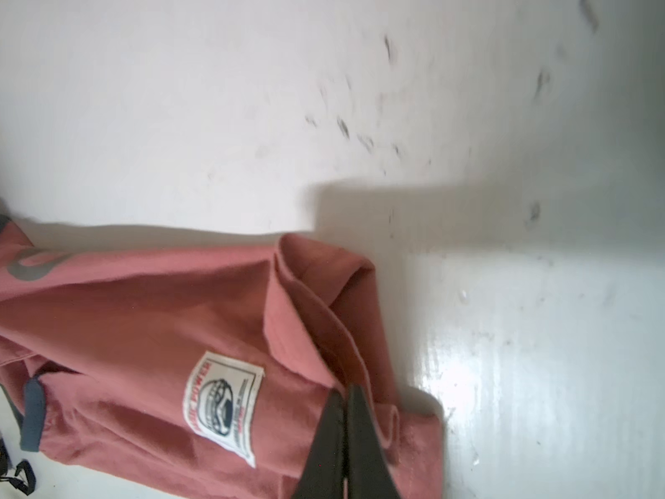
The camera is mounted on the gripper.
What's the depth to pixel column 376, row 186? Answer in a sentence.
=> I'd say 13.2 cm.
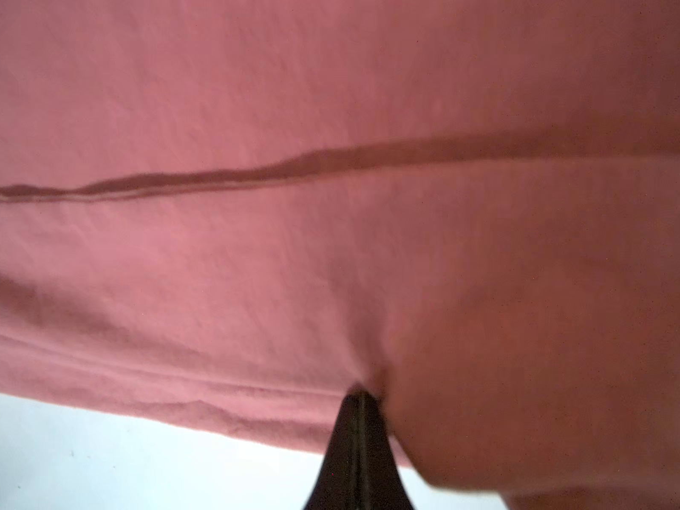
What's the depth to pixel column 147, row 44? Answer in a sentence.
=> I'd say 7.1 cm.
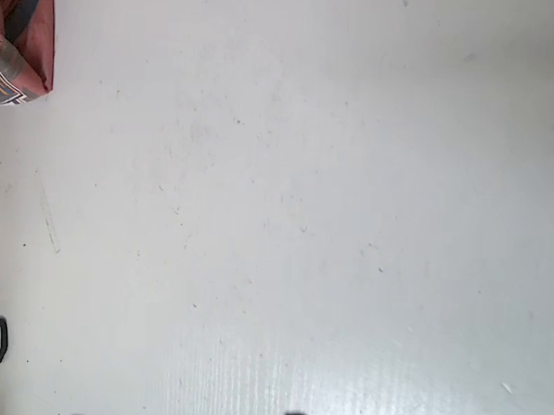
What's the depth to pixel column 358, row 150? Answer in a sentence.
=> I'd say 20.4 cm.
